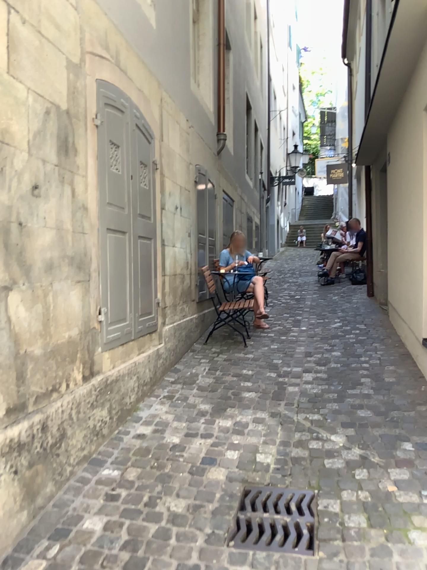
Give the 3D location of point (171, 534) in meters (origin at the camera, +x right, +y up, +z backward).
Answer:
(-0.19, -1.10, -2.07)

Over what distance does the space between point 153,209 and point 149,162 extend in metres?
0.37

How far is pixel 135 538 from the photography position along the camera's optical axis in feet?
6.70

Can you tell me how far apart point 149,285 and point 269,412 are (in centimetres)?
134

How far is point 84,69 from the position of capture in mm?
2705

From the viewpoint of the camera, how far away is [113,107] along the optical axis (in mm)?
3127

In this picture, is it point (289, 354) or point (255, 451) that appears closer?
point (255, 451)

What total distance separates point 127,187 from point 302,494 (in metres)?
2.24

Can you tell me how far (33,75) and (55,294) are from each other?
104 centimetres

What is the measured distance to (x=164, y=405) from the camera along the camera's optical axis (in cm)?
349

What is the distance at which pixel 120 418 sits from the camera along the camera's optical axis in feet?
10.4

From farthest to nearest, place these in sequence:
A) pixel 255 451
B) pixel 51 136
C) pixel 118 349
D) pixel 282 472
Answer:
pixel 118 349
pixel 255 451
pixel 282 472
pixel 51 136

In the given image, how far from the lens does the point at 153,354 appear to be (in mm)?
3812

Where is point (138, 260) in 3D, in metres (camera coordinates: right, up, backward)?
(-0.57, 0.17, -3.52)

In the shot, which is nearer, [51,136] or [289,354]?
[51,136]

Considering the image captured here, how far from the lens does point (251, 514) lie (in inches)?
88.0

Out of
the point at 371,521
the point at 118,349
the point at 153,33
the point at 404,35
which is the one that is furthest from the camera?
the point at 153,33

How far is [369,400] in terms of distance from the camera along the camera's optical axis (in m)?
3.50

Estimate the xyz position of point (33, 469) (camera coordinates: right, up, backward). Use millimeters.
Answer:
(-821, -845, -2143)

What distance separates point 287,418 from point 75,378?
1503 mm

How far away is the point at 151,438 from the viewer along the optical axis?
9.71ft

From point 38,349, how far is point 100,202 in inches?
42.0

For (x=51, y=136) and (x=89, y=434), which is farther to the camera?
(x=89, y=434)
